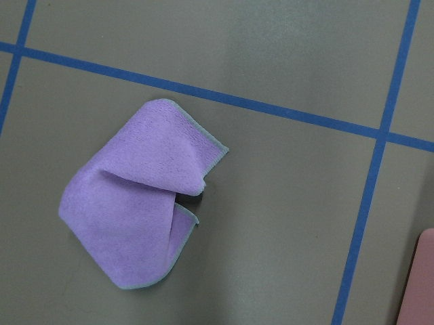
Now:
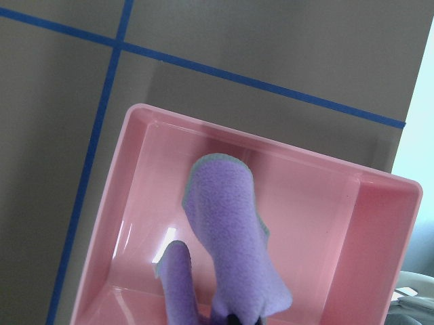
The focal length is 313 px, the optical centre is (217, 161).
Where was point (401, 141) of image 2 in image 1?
out of view
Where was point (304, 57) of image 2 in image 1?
out of view
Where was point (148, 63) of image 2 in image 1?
[420, 157]
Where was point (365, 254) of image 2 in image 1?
out of view
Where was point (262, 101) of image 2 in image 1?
out of view
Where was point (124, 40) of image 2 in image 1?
[390, 131]
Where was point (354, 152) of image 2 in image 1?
out of view
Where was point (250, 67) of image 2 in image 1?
out of view
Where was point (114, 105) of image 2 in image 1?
[379, 210]
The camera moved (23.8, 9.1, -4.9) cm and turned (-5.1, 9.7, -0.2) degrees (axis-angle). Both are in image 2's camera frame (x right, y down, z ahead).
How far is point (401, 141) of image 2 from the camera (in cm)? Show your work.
In image 1: out of view, so can't triangulate
Depth ≈ 44.3 cm
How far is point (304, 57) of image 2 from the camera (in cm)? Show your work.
In image 1: out of view, so can't triangulate
Depth ≈ 42.0 cm
